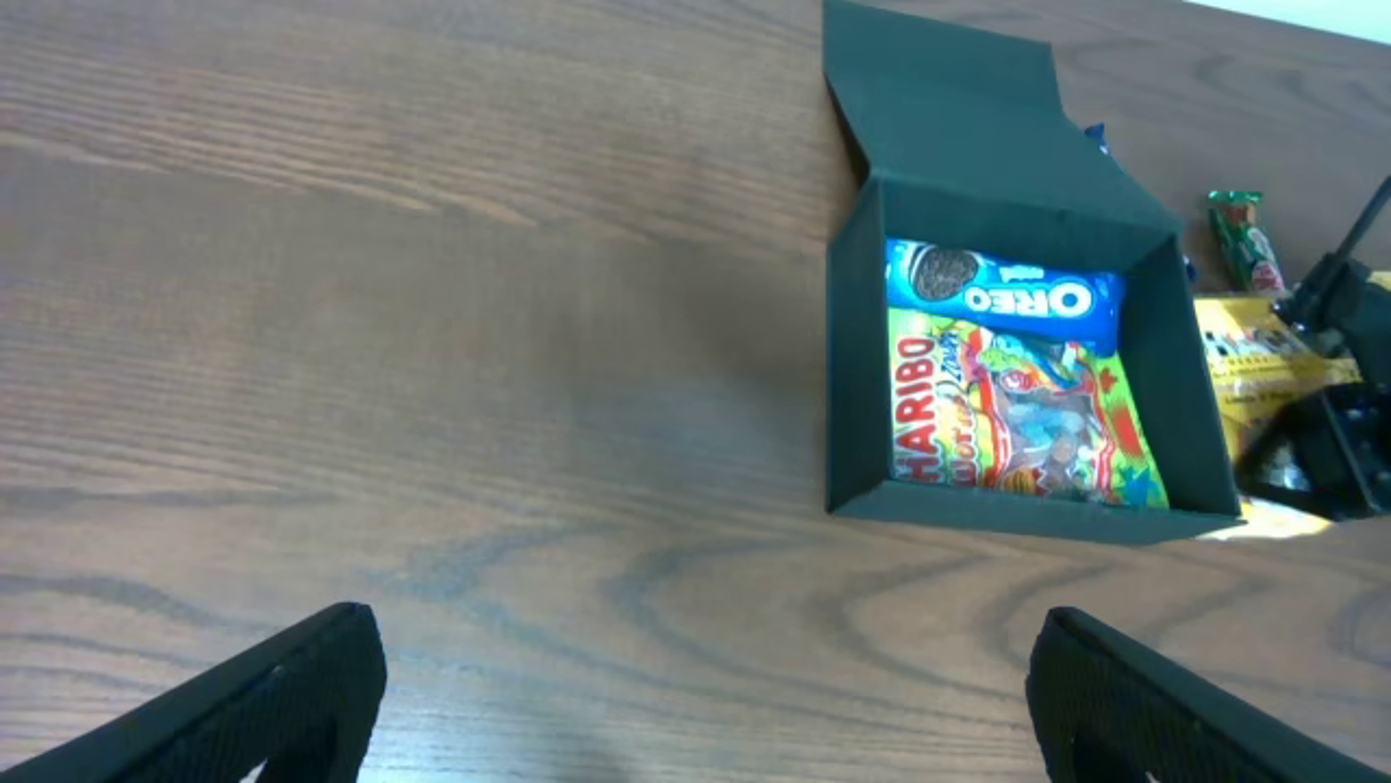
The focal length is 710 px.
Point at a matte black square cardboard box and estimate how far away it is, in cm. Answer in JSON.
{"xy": [987, 177], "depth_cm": 42.2}
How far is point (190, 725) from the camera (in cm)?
6.3
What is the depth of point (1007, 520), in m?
0.384
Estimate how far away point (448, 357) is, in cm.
39.9
